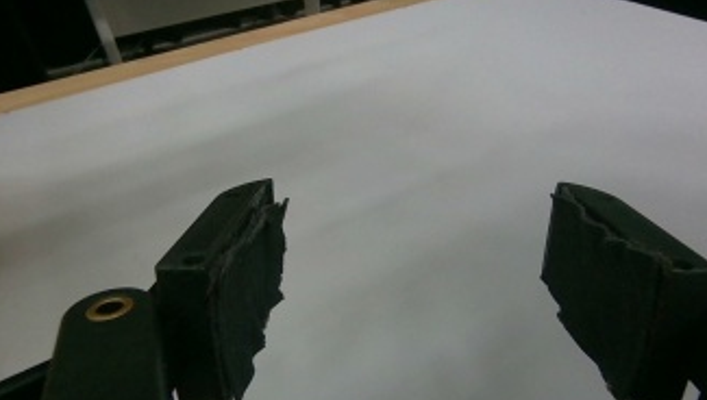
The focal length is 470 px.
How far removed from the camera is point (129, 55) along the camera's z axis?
1.71 m

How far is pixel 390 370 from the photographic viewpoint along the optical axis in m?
0.19

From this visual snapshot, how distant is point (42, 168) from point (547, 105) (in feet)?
1.18

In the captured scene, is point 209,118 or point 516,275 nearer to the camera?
point 516,275

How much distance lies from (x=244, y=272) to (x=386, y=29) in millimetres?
451

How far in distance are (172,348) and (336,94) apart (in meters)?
0.33

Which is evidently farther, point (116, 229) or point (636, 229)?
point (116, 229)

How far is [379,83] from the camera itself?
15.44 inches

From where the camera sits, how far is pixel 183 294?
0.07 m

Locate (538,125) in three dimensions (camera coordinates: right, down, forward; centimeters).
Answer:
(13.1, -5.3, 32.9)

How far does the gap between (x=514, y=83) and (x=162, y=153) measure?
274 mm

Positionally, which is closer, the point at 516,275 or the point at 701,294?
the point at 701,294

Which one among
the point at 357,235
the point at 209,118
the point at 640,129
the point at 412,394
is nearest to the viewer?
the point at 412,394

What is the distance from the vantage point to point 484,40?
453 mm

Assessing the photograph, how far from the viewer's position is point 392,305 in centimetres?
21.7

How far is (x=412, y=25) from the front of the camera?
495mm

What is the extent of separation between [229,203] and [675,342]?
8.0 centimetres

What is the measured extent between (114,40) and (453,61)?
5.163ft

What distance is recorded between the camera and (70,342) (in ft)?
0.21

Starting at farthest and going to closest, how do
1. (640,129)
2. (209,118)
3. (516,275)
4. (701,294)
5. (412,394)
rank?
(209,118), (640,129), (516,275), (412,394), (701,294)

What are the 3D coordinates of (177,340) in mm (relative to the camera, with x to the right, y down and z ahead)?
(-27, 21, 73)

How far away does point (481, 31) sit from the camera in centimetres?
47.0

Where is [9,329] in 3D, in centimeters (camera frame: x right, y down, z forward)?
(-15.7, 5.9, 22.0)
